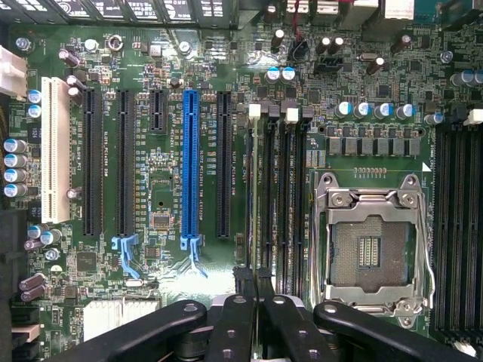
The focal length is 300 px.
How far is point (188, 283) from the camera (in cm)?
19.1
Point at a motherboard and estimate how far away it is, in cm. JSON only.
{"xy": [158, 196], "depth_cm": 18.9}
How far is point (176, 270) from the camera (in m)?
0.19
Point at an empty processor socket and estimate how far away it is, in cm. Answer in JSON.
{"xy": [370, 241], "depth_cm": 19.2}
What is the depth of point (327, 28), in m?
0.19
